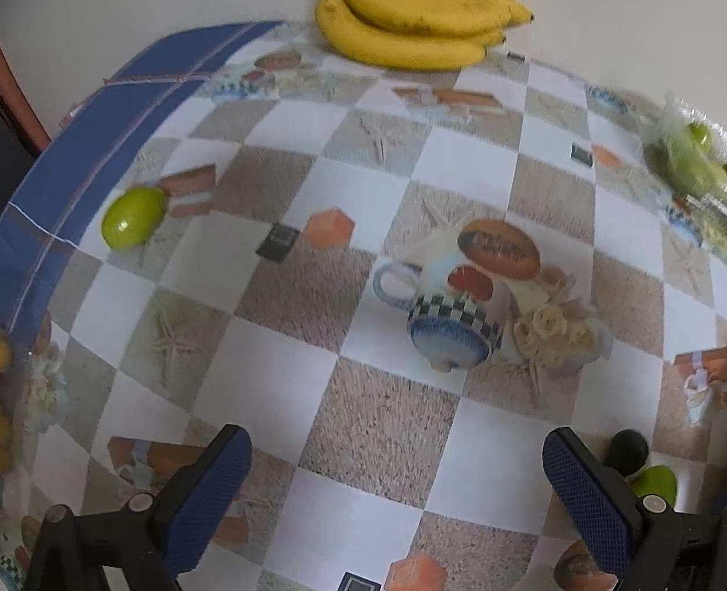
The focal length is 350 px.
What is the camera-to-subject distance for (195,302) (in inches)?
7.82

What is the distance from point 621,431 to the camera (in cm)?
14.4

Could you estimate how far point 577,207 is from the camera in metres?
0.21

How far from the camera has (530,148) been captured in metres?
0.24

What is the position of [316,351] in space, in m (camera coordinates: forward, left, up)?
(0.183, 0.025, -0.029)

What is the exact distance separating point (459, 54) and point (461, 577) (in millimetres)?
395

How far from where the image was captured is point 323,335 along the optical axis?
0.612 feet

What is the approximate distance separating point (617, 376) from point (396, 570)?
0.17 m

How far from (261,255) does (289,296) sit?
3.5 centimetres

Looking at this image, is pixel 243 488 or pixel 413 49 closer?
pixel 243 488

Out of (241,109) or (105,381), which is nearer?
(105,381)

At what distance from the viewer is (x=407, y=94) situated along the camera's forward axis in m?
0.27

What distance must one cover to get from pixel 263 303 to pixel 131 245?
0.12 meters

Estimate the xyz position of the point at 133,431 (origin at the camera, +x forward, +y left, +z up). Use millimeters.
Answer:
(167, 141, -77)

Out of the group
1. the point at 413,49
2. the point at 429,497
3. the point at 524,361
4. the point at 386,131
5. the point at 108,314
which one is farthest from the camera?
the point at 413,49

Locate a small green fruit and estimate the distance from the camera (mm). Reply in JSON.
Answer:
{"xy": [133, 216], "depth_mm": 199}

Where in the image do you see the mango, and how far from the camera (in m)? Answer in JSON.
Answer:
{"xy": [656, 483], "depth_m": 0.116}

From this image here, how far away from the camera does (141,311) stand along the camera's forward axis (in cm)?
19.8

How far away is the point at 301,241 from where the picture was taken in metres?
0.21
